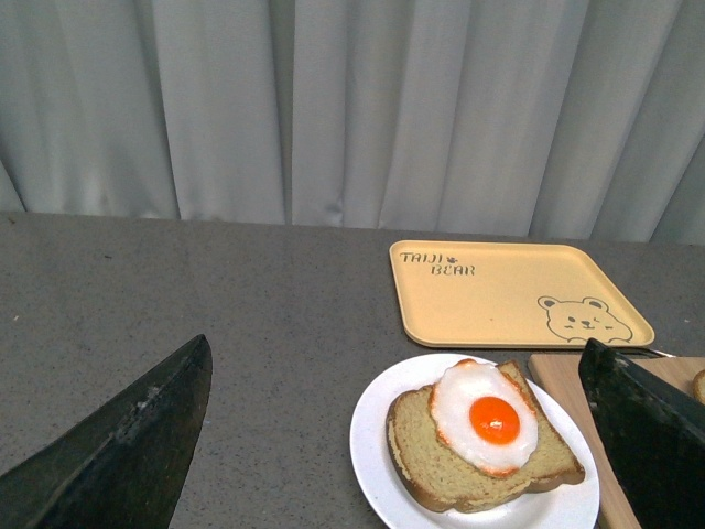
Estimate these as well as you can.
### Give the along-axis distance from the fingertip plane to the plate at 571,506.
0.117 m.

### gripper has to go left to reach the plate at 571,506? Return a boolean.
False

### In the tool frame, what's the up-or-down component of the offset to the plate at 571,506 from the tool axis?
Down by 0.252 m.

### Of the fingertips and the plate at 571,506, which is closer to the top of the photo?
The fingertips.

